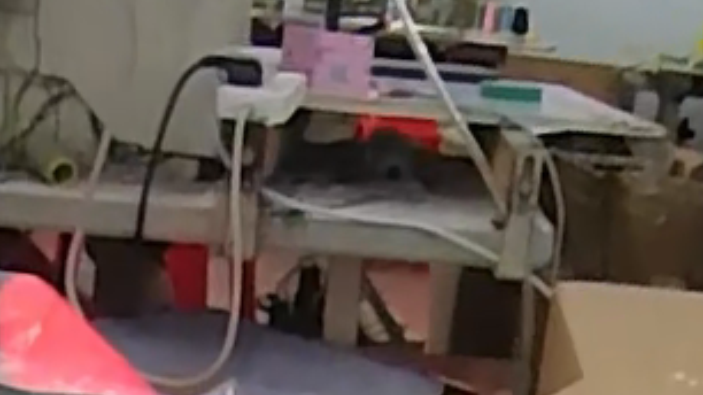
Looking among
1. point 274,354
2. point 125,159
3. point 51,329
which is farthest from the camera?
point 125,159

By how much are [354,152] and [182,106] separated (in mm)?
260

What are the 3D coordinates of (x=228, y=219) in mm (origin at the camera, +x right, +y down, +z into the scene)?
(-115, 21, 1202)

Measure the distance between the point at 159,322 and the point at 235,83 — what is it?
0.28 metres

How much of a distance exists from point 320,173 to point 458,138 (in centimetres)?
17.2

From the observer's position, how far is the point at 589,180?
1860 mm

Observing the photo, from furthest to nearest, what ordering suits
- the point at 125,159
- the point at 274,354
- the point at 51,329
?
the point at 125,159, the point at 274,354, the point at 51,329

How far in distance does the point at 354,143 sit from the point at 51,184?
1.157 feet

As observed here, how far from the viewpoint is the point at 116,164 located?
4.595 feet

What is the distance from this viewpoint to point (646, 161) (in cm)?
171.5

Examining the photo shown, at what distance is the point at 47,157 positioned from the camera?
4.350 ft

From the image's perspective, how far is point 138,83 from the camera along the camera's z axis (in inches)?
50.77

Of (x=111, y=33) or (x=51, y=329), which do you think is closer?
(x=51, y=329)

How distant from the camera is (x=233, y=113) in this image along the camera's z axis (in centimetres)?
124.0

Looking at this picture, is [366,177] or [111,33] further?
[366,177]

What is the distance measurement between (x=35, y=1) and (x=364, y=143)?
0.39 metres

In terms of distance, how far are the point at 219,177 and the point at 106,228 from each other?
0.475 ft

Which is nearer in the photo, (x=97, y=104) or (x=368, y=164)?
(x=97, y=104)

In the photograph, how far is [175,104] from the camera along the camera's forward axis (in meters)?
1.28

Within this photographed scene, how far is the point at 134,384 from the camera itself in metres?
1.06

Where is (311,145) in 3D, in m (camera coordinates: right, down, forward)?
(-0.046, -0.059, 1.476)

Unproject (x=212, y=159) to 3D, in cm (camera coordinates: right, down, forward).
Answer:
(-14.3, -3.9, 132.7)

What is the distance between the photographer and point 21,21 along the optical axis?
1316mm
